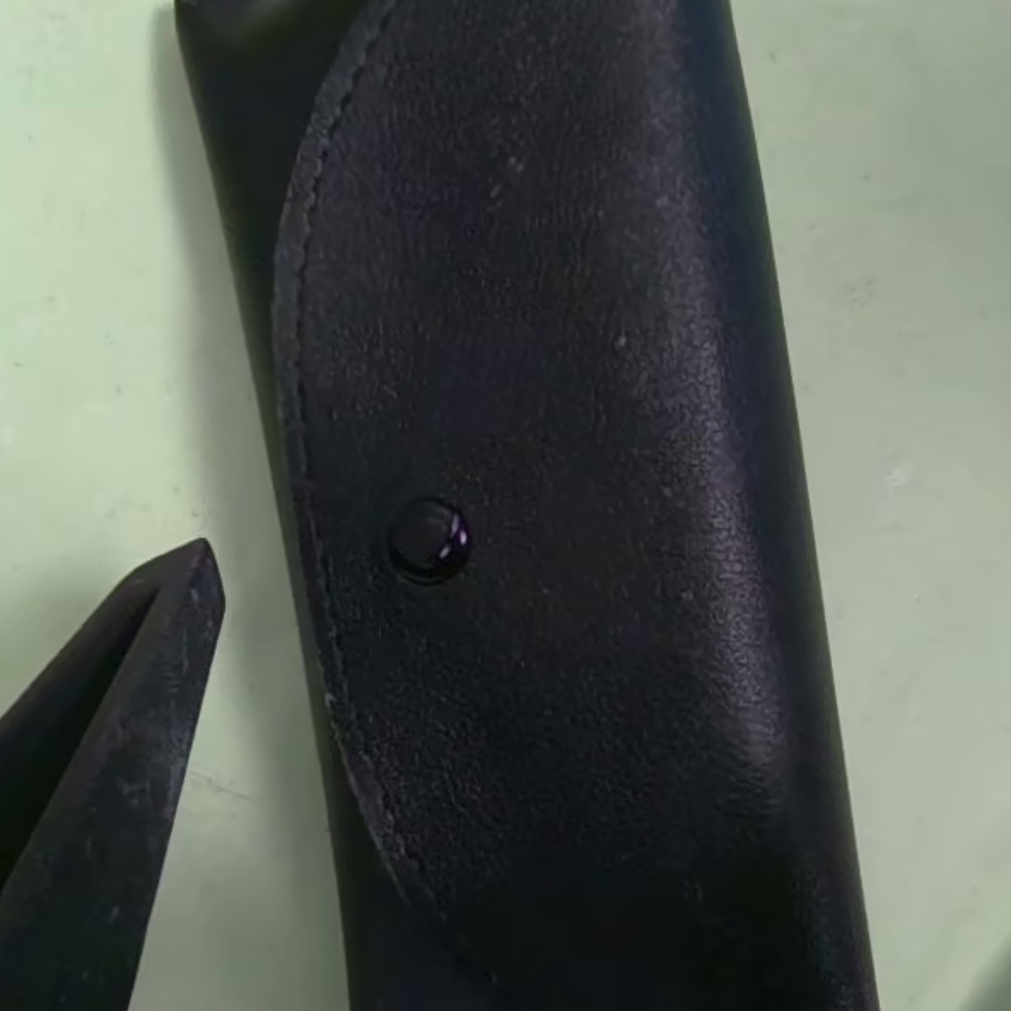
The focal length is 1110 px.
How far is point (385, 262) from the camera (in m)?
0.131
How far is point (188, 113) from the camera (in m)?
0.160
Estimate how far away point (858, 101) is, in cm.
17.3
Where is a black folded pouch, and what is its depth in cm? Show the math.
Pixel: (562, 561)
Endpoints: (303, 623), (811, 537)
Size in pixels = sqrt((811 - 303)**2 + (623 - 537)**2) = 515 px
Actual size ~ 6.4 cm
Depth = focal length * actual size / size in pixels = 1110 * 6.4 / 515 = 13.8 cm
